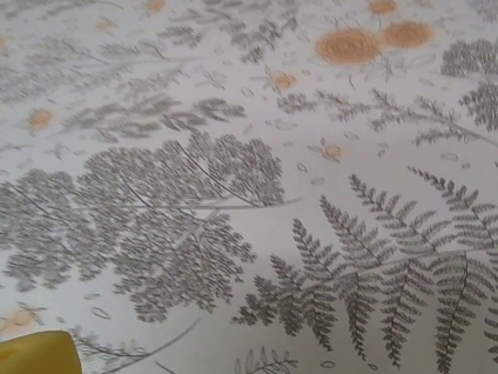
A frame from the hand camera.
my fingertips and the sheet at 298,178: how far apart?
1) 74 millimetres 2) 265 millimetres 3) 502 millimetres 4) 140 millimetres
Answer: 4)
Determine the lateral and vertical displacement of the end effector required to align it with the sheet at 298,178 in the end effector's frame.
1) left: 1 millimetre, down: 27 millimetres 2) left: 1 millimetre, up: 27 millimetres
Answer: 1)
